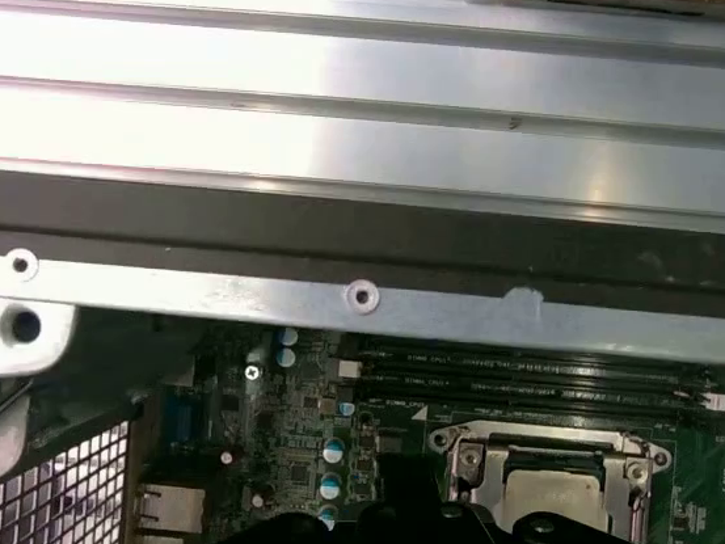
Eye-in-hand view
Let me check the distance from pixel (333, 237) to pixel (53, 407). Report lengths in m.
0.07 metres
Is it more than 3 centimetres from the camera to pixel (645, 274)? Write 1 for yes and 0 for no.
1
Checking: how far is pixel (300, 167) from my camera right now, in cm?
25 centimetres
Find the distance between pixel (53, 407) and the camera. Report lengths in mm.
104 millimetres
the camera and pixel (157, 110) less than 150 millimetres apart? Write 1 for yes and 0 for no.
0
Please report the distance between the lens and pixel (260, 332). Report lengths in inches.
9 inches
